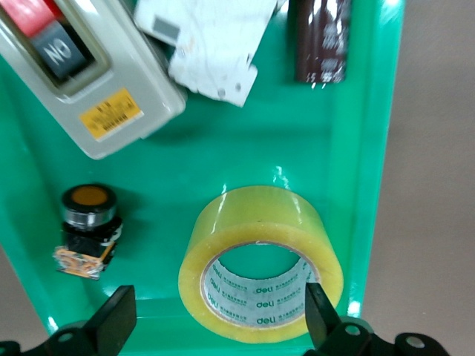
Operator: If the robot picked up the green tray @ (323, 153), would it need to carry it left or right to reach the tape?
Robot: left
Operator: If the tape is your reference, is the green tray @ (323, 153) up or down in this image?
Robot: up
